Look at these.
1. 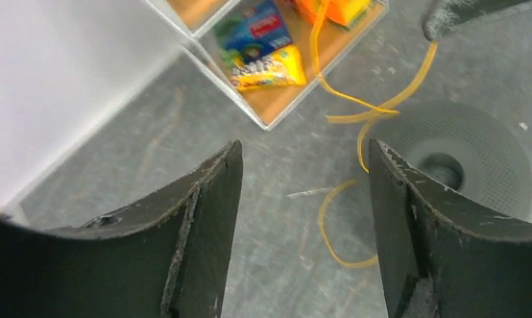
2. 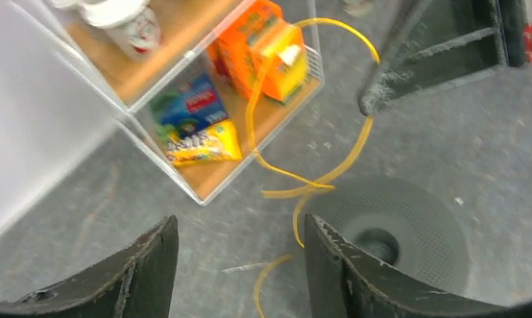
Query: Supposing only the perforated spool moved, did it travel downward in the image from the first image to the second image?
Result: yes
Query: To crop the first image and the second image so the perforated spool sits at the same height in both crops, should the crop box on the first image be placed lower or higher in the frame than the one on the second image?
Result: higher
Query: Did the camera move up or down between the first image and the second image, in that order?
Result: up
